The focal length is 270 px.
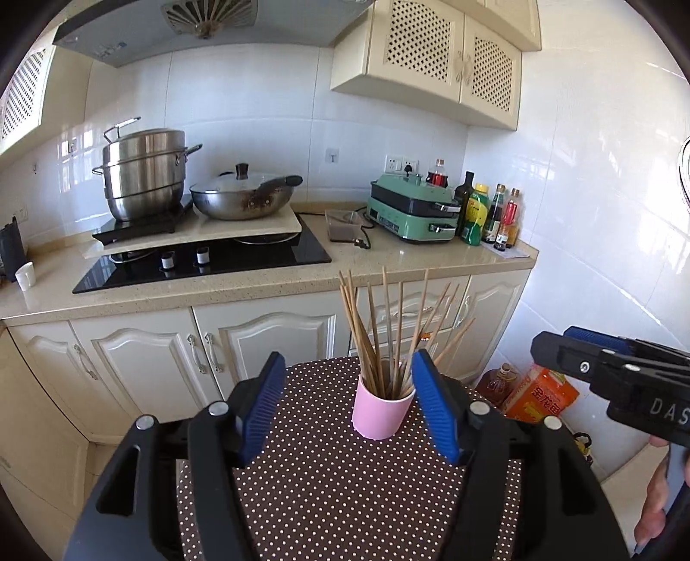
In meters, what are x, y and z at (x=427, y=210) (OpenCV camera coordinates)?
(0.250, -0.245, 0.783)

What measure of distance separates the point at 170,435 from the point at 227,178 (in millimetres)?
791

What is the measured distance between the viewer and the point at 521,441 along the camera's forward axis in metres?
0.062

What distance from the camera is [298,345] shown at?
2.299 feet

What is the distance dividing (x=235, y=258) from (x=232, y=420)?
25.30 inches

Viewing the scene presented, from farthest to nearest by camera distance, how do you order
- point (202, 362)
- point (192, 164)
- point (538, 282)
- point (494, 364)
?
point (494, 364)
point (538, 282)
point (192, 164)
point (202, 362)

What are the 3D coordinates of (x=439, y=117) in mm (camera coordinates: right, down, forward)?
(451, -835, 1046)

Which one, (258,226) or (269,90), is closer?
(258,226)

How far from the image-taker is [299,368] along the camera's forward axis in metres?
0.483

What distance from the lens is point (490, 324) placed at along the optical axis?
1022 mm

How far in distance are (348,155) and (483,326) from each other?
3.007ft

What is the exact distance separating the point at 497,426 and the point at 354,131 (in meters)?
1.152

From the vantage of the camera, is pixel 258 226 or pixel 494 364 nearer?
pixel 258 226

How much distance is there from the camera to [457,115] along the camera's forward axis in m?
0.960

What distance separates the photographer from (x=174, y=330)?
54.3cm

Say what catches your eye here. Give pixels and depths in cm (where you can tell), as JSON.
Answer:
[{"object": "green electric cooker", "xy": [413, 212], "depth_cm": 79.5}, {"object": "wok", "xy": [242, 194], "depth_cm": 58.8}, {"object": "kitchen counter", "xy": [388, 263]}, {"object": "brown dotted cloth", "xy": [327, 483], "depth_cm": 29.7}, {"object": "steel pot", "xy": [144, 172], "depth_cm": 49.6}, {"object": "black hob", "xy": [202, 263], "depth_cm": 60.9}]

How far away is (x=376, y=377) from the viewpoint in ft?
1.196

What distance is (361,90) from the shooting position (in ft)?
2.644
